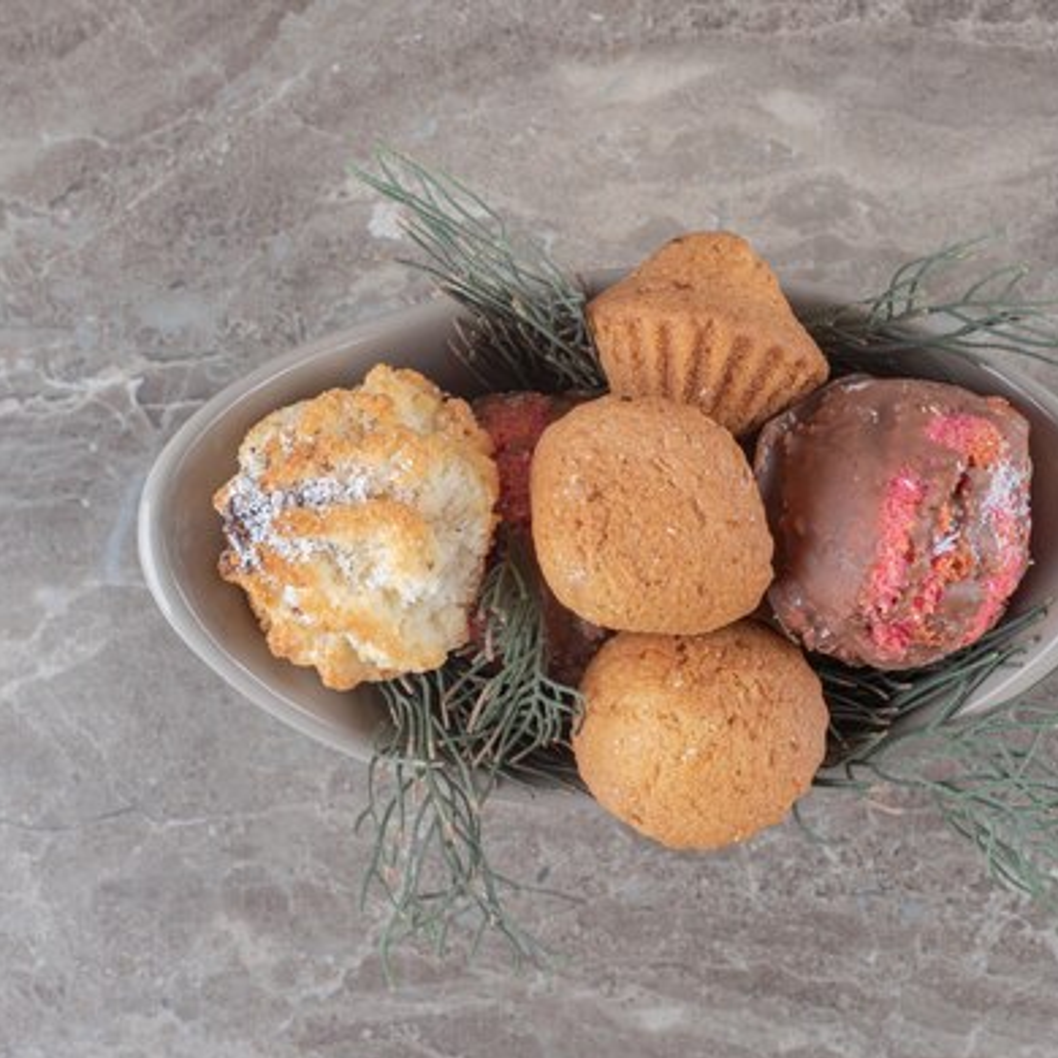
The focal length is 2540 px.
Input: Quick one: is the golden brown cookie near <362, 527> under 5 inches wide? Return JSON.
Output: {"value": true}
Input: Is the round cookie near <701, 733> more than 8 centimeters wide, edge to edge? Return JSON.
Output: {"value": false}
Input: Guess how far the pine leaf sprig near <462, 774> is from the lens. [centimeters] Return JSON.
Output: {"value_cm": 60}
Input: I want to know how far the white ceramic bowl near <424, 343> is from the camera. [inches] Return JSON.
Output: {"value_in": 24}
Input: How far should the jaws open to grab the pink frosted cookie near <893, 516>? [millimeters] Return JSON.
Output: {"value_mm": 64}
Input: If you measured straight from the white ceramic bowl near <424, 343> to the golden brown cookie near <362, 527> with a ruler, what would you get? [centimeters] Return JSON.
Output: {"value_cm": 6}
